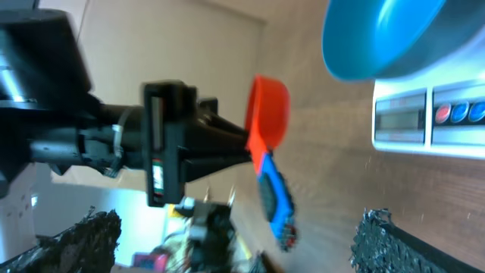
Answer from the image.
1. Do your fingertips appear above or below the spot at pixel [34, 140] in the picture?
below
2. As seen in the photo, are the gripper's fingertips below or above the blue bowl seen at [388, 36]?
below
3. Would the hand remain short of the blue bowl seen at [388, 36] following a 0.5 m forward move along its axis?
nope
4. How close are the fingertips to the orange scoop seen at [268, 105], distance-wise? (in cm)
9.7
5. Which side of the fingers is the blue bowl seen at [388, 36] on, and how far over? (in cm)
17.2 to the right
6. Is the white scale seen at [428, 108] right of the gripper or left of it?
right
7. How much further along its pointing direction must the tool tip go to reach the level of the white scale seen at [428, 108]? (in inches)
6.4
